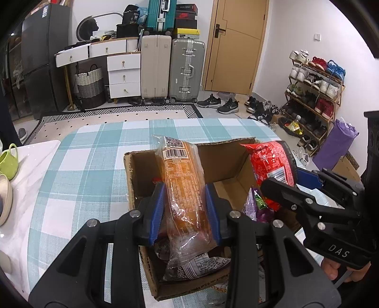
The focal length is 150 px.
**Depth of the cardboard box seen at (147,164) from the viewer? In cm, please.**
20.8 cm

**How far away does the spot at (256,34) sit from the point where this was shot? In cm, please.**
201.7 cm

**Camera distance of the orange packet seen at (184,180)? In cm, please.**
13.0 cm

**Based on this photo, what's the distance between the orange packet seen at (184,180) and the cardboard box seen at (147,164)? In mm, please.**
95 mm

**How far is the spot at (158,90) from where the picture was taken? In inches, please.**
66.4 in

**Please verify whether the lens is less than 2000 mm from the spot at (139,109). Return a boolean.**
True

